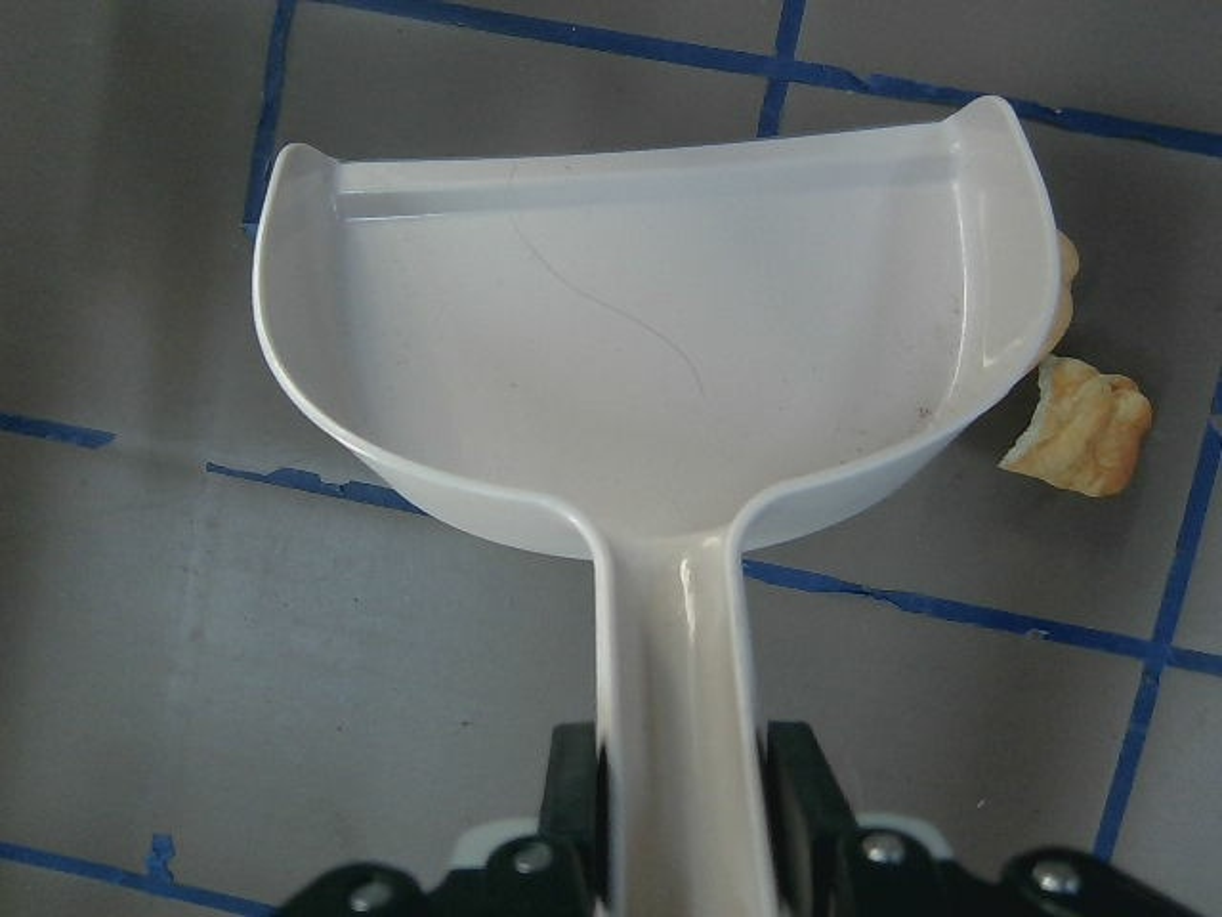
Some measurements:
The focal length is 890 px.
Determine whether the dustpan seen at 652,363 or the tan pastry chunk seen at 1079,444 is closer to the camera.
Looking at the dustpan seen at 652,363 and the tan pastry chunk seen at 1079,444, what sits nearer the lens is the dustpan.

